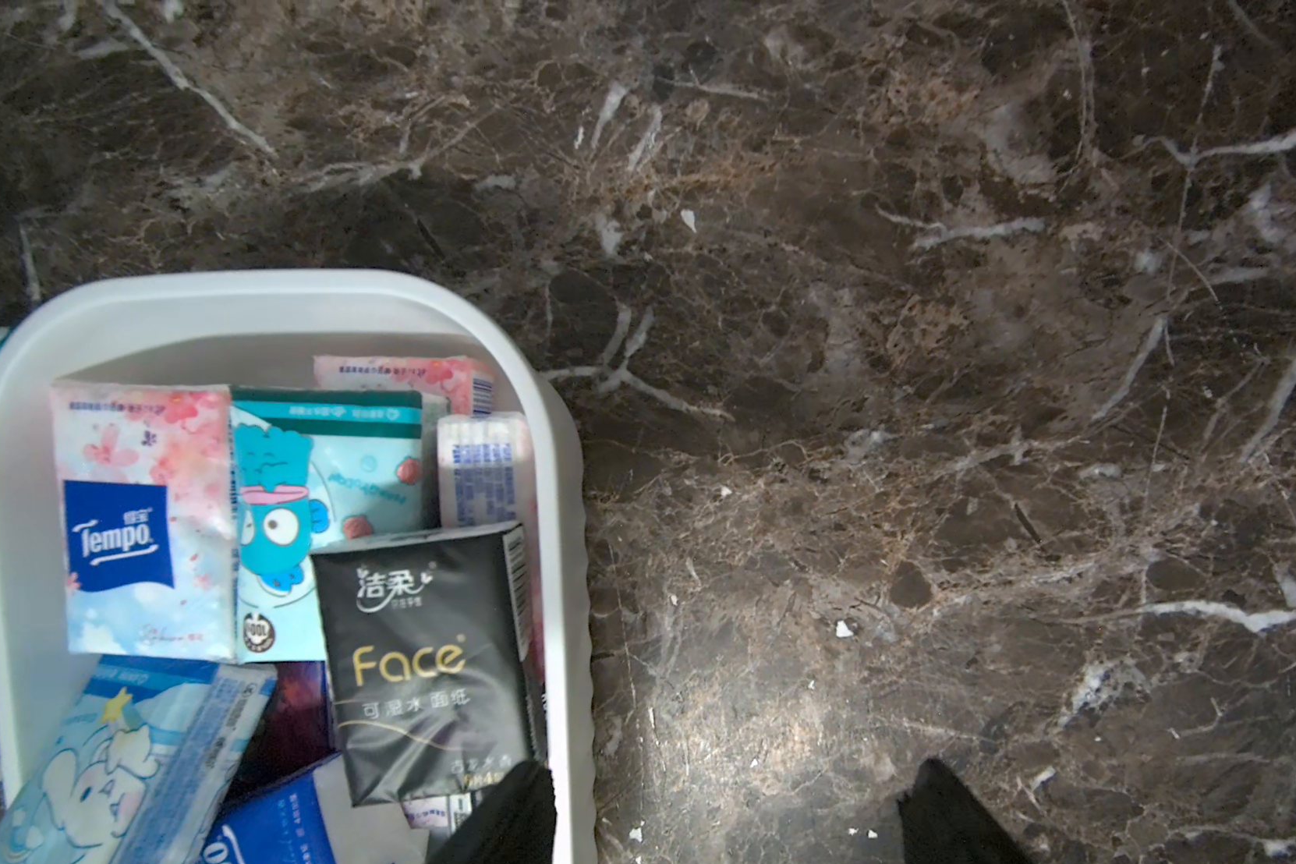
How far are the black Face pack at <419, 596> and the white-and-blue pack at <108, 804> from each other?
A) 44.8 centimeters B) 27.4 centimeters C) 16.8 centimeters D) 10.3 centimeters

D

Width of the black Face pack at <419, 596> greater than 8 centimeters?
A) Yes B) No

B

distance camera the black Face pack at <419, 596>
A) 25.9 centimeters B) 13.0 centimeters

B

